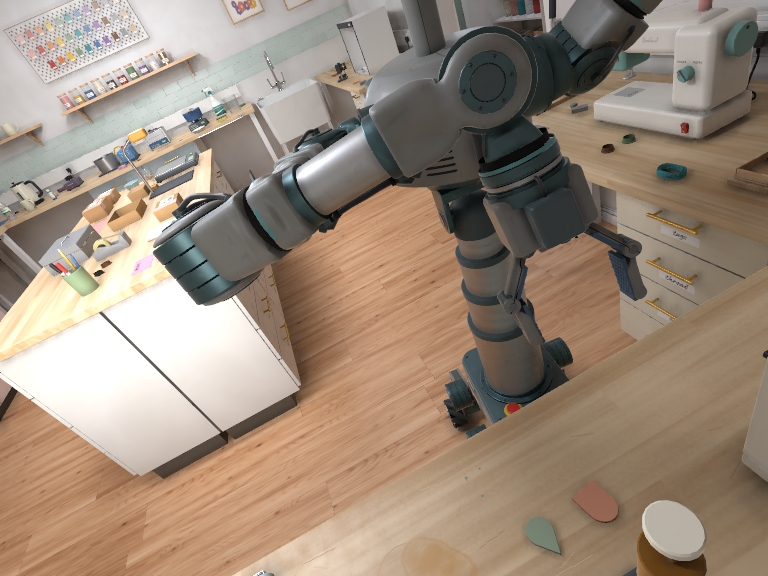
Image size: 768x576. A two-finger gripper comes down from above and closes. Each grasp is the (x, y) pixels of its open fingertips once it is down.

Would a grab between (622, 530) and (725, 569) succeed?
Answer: Yes

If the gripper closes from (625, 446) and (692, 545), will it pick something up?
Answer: No

